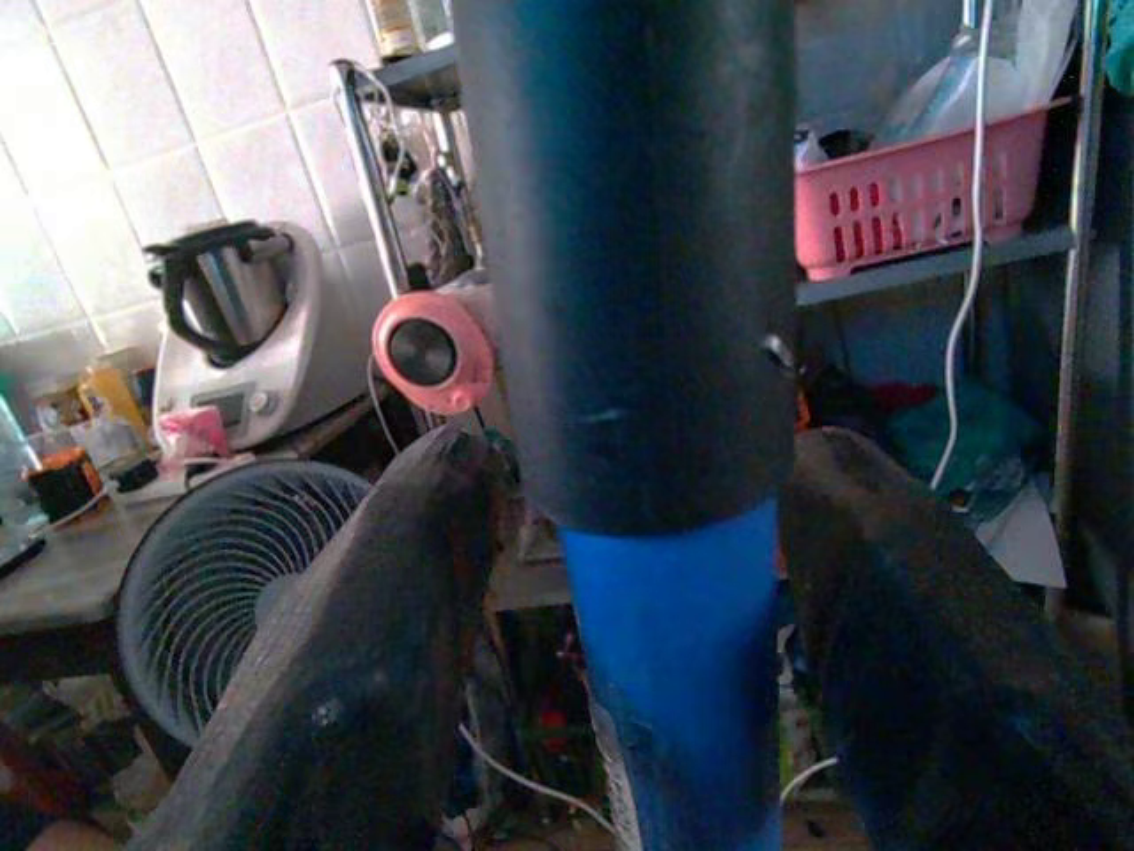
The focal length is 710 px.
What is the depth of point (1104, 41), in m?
0.658
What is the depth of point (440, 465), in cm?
8.2
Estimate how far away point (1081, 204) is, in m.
0.708
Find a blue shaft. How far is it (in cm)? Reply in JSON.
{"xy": [675, 607], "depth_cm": 6.8}
